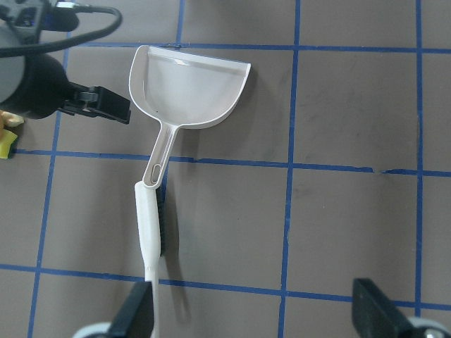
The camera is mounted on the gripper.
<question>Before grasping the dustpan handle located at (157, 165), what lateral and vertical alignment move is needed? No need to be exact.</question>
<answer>Left: 5 in, up: 1 in.</answer>
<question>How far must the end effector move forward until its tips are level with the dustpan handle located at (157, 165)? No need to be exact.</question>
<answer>Roughly 17 in.</answer>
